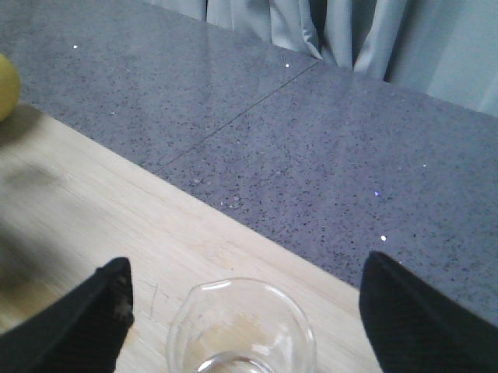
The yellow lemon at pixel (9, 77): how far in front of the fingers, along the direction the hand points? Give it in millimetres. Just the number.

199

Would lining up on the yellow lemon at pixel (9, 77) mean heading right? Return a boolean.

false

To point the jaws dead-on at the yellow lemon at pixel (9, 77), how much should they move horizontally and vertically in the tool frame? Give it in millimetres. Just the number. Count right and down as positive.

-179, -41

